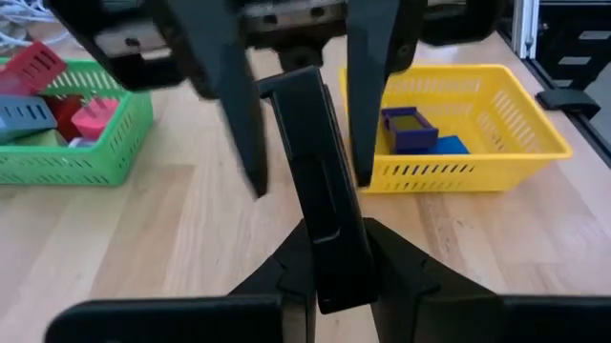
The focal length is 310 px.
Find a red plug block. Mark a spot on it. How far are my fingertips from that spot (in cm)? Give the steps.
Where the fingertips would meet: pixel (336, 228), depth: about 11.0 cm
Red plug block: pixel (92, 117), depth: about 25.2 cm
Forward = object depth - fingertip depth = 25.2 - 11.0 = 14.2 cm
Right of the fingertips: about -18.8 cm
Down from the fingertips: about -6.6 cm
Straight-line distance = sqrt(forward^2 + right^2 + down^2) = sqrt(14.2^2 + (-18.8)^2 + (-6.6)^2) = 24.5 cm
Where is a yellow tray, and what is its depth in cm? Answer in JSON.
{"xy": [472, 99], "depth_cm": 29.4}
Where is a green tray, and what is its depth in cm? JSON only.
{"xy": [92, 166], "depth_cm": 23.0}
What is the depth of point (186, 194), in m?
0.256
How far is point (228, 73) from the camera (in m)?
0.105
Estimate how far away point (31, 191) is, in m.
0.257
